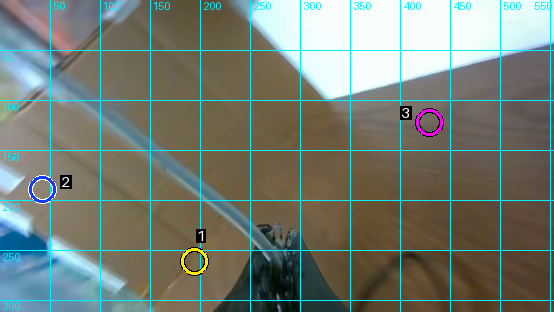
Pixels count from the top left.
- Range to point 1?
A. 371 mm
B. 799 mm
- B
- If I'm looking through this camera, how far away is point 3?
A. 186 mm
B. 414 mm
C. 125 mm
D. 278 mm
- B
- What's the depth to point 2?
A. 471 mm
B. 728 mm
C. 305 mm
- B
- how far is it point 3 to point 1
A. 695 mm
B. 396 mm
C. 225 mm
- A
